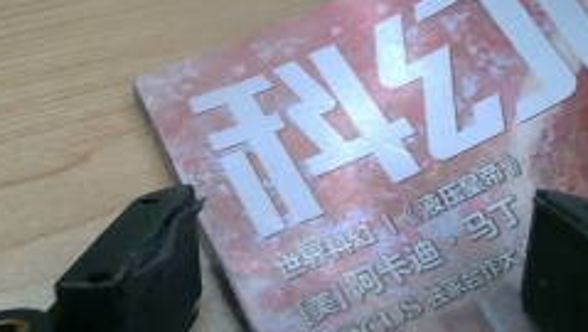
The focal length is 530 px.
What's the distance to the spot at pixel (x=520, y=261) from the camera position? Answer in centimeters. 9.8 cm
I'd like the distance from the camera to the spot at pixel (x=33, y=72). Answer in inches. 5.3 in
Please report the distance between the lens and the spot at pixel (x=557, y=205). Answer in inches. 3.3 in
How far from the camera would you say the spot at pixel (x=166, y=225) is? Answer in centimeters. 8.0 cm
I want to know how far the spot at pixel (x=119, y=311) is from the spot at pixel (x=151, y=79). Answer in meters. 0.080 m
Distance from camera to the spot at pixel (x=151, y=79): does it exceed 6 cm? yep
